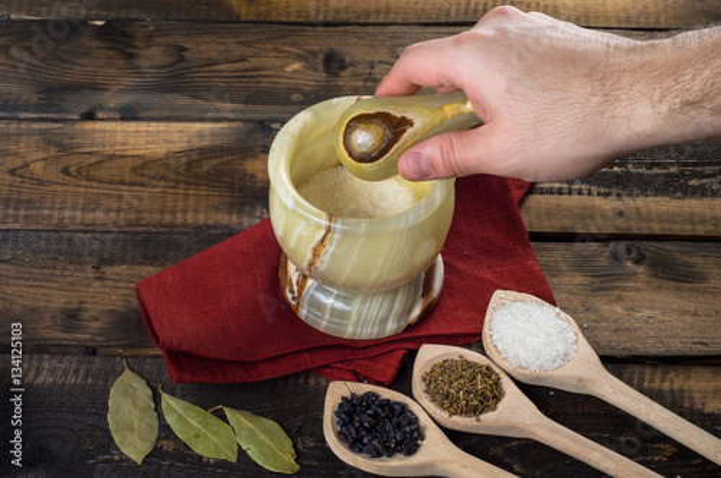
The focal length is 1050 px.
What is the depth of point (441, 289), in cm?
92.0
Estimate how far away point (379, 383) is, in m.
0.869
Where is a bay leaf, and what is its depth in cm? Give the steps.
Pixel: (133, 415)
Endpoints: (126, 363), (139, 462)
Size in the image = sqrt((139 - 126)**2 + (462 - 363)**2) = 100 px
True size ~ 8.1 cm
Distance from the camera = focal length * true size / size in the image = 1050 * 8.1 / 100 = 85.0 cm
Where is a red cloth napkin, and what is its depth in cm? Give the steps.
Pixel: (274, 342)
Endpoints: (153, 337), (534, 259)
Size in the image = sqrt((534 - 153)**2 + (337 - 259)**2) = 389 px
True size ~ 33.5 cm
Distance from the camera = focal length * true size / size in the image = 1050 * 33.5 / 389 = 90.4 cm
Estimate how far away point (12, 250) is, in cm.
92.9
